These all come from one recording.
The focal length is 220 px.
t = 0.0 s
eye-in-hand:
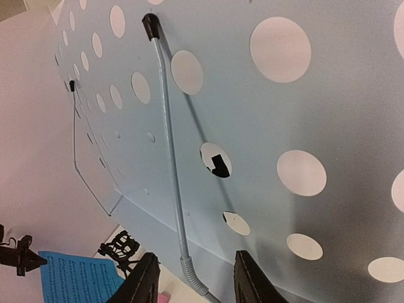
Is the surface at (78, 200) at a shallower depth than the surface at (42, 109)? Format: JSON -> {"value": false}
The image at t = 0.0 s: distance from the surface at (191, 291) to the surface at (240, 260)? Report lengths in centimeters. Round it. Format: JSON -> {"value_cm": 60}
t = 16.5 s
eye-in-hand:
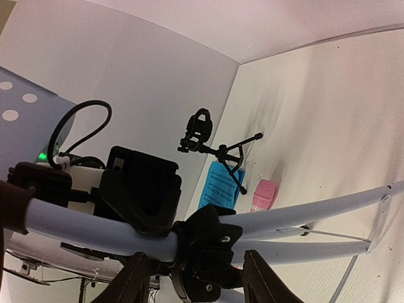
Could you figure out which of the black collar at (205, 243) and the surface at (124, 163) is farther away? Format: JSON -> {"value": "surface at (124, 163)"}
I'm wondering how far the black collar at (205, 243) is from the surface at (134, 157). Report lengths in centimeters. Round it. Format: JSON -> {"value_cm": 10}
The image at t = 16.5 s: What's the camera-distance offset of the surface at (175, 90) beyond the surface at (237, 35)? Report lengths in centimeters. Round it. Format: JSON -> {"value_cm": 15}
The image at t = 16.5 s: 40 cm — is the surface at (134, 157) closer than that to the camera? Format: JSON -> {"value": true}
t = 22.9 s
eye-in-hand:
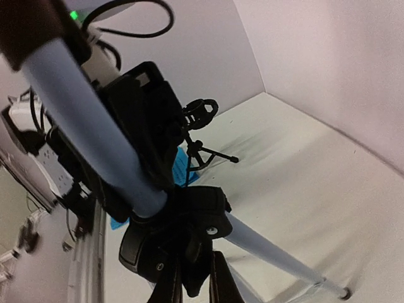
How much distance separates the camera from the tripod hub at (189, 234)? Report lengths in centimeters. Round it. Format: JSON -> {"value_cm": 10}
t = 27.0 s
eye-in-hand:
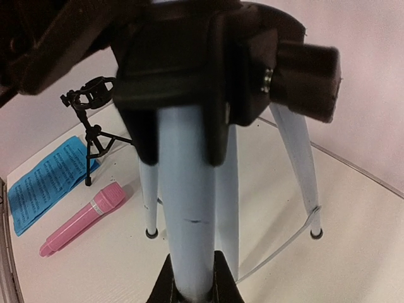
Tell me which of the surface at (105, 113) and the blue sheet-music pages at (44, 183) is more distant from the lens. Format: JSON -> {"value": "surface at (105, 113)"}
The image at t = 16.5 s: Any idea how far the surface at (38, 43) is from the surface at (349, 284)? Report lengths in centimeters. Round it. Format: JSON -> {"value_cm": 106}
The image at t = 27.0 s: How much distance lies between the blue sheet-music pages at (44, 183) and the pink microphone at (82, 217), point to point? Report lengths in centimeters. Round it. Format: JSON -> {"value_cm": 23}
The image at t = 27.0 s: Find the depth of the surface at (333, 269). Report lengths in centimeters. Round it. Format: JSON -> {"value_cm": 26}
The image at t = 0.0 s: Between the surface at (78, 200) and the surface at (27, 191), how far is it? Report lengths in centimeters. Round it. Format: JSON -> {"value_cm": 22}
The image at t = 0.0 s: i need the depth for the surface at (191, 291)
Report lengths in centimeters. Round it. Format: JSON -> {"value_cm": 55}
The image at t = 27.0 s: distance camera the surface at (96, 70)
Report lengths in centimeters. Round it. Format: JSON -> {"value_cm": 65}
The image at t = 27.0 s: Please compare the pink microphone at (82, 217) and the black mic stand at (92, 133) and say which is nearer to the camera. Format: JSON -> {"value": "pink microphone"}
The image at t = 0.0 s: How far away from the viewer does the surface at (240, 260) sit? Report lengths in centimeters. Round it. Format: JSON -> {"value_cm": 8}
